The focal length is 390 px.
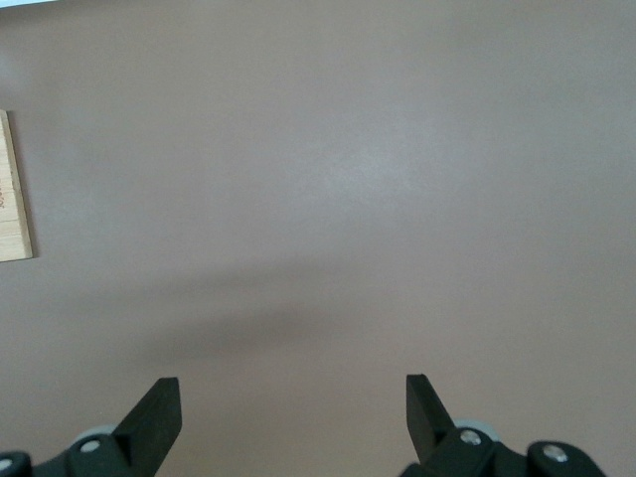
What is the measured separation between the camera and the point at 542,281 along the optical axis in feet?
2.08

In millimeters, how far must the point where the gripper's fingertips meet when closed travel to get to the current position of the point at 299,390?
521

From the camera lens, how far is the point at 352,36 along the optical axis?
0.60m

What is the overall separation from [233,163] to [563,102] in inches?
21.22

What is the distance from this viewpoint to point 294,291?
2.078ft

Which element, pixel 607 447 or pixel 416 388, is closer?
pixel 416 388

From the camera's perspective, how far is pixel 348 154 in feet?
2.02

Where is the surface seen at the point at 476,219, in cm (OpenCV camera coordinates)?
(25.4, -3.4, 62.5)

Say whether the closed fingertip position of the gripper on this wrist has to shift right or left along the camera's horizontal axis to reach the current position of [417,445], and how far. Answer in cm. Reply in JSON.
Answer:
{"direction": "right", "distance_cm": 4.5}

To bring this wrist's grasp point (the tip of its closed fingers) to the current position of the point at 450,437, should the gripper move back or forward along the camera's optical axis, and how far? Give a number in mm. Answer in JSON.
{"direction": "back", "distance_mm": 54}

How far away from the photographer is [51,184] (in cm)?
61.8

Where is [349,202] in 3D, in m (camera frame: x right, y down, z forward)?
(0.047, -0.061, 0.622)

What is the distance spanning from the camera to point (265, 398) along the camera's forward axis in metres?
0.65

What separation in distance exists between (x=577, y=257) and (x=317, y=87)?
0.51 metres

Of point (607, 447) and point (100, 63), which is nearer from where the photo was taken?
point (100, 63)

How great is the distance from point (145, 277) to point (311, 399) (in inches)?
13.53

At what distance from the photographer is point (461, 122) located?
0.61 m

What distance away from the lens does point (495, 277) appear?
2.075ft

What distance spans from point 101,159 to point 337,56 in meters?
0.41

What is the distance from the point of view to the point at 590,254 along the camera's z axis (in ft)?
2.07

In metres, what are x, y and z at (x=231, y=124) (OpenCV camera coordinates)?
(-0.142, -0.184, 0.612)

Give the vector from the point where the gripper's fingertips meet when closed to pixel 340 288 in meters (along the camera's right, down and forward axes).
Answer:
(0.043, 0.020, 0.469)

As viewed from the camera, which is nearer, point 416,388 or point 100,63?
point 416,388

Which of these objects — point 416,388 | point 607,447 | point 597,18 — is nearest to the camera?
point 416,388

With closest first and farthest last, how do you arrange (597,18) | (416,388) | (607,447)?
(416,388) < (597,18) < (607,447)

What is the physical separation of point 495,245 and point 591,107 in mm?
267

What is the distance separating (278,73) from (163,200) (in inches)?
10.82
